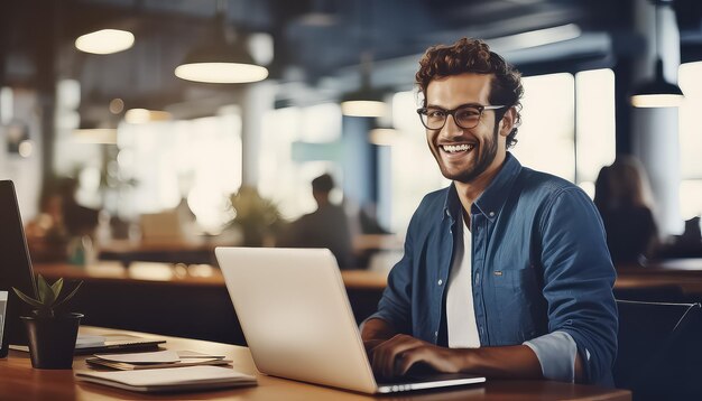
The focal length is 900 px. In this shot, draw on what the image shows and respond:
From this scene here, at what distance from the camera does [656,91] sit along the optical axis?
6324mm

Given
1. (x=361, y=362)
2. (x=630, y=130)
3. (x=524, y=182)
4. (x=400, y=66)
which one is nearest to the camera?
(x=361, y=362)

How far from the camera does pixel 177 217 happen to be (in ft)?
33.5

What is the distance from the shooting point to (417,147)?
1016 cm

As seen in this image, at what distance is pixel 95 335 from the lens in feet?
8.58

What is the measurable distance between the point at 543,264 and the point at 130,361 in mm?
1160

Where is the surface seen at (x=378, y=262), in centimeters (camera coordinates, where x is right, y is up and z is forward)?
(18, -41, 595)

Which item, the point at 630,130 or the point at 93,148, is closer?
the point at 630,130

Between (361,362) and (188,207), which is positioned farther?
(188,207)

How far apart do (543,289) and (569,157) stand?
538 cm

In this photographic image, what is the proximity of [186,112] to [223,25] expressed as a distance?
6.19 metres

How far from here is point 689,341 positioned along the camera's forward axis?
2.84m

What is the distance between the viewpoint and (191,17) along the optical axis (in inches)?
419

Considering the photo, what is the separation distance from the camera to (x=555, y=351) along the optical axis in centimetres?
209

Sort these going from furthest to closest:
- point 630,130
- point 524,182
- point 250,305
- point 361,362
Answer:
point 630,130
point 524,182
point 250,305
point 361,362

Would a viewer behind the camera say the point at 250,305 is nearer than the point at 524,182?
Yes

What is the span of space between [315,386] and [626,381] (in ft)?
4.20

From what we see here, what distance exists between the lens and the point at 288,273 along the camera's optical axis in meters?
1.68

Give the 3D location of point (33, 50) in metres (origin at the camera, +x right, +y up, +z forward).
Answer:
(-3.80, 1.79, 10.72)

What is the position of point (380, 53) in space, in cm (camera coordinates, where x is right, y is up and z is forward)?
(34, 168, 1020)

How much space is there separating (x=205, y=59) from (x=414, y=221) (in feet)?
9.89

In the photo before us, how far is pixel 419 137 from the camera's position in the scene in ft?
33.3

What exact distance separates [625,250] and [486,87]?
14.1 ft
